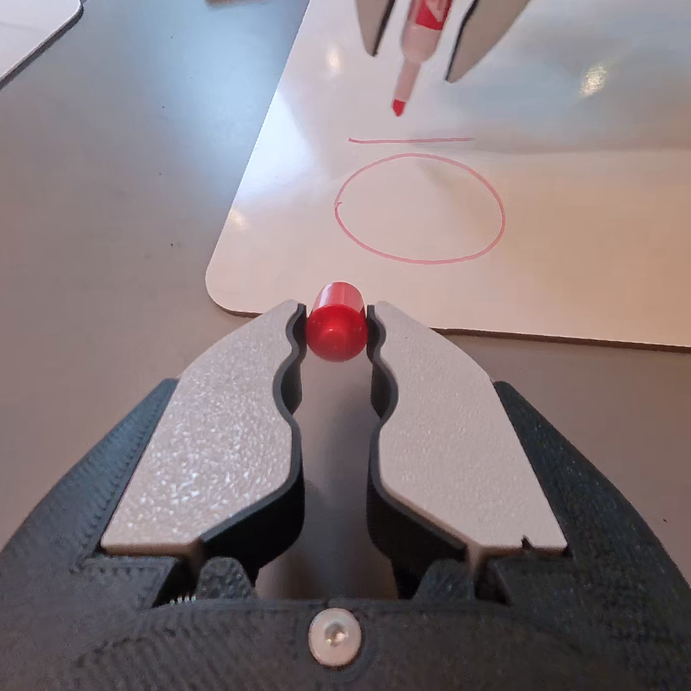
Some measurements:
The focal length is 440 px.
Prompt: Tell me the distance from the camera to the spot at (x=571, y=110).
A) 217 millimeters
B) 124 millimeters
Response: A

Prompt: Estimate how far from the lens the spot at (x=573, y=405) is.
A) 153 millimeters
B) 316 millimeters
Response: A

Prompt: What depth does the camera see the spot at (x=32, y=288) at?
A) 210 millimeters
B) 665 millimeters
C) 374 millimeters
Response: A

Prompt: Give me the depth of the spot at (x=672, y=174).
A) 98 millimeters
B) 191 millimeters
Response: B

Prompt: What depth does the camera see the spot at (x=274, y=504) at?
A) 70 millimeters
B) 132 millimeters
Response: A

